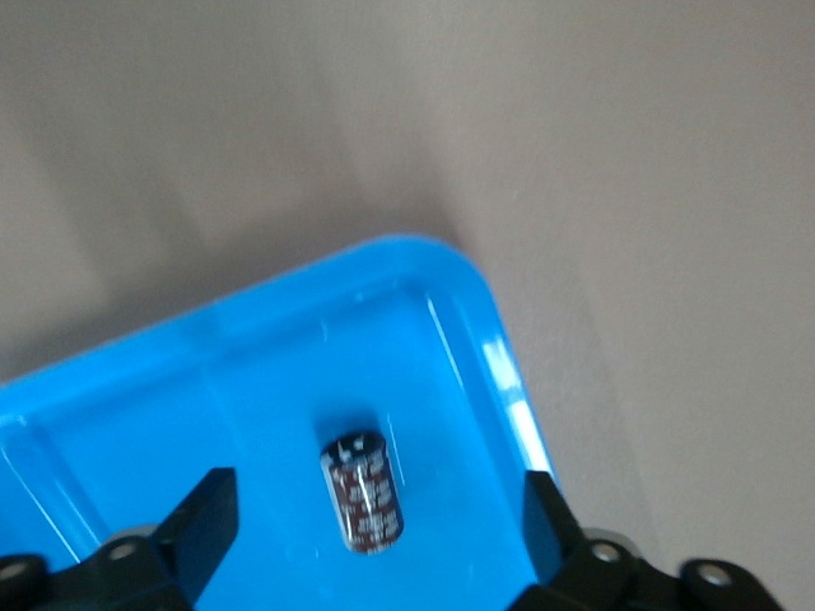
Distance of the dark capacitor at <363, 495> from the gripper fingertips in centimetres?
4.7 centimeters
